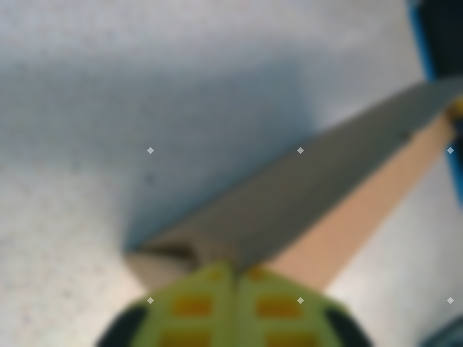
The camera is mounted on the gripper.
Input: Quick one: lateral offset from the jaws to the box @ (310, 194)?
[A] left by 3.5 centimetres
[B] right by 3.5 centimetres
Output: B
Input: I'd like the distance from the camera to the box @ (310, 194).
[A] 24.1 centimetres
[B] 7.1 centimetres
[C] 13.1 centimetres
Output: C
